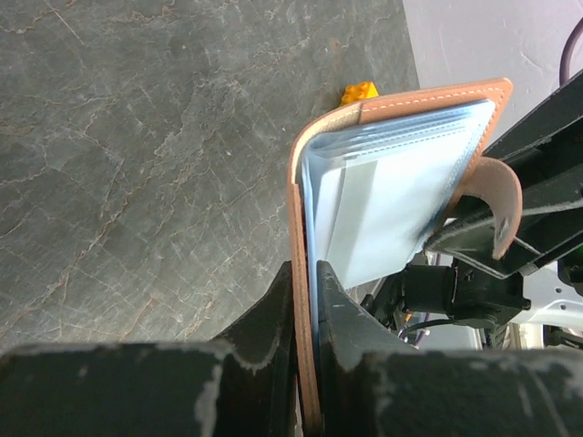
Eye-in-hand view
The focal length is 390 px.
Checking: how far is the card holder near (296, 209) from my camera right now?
4.3 inches
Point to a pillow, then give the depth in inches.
no pillow in this image
